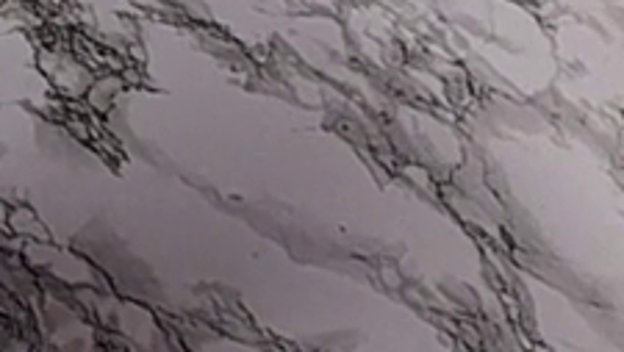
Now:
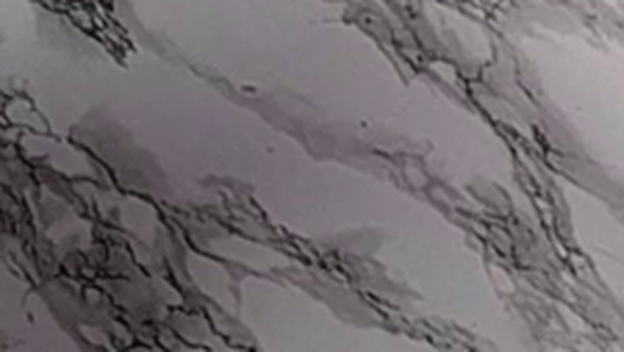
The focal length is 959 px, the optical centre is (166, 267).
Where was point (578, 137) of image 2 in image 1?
[542, 233]
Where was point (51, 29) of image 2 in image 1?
[50, 140]
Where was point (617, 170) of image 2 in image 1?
[578, 264]
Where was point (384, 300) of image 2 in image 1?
out of view
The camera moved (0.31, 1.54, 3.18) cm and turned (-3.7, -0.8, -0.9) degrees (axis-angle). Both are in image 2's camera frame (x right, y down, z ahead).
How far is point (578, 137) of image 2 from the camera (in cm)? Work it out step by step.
Match in image 1: (542, 233)
Lens distortion: too large to triangulate
Estimated depth ≈ 36.8 cm
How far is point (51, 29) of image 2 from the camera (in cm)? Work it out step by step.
Match in image 1: (50, 140)
Lens distortion: too large to triangulate
Estimated depth ≈ 42.0 cm
